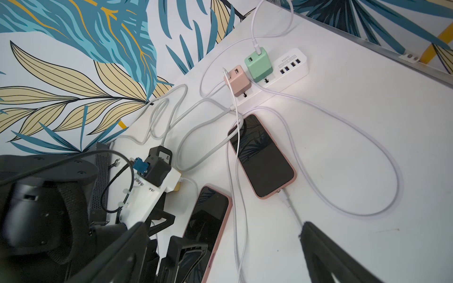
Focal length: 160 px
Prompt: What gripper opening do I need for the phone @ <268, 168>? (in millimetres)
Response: Looks like 71 millimetres.

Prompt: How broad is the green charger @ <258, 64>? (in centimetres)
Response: About 4.2 centimetres, judging by the image.

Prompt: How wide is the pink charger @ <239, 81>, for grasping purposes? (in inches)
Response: 1.3 inches, roughly.

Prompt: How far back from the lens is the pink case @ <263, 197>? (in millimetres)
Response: Roughly 257 millimetres.

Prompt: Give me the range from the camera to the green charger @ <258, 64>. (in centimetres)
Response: Roughly 29.7 centimetres.

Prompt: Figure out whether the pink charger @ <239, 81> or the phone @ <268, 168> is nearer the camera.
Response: The phone.

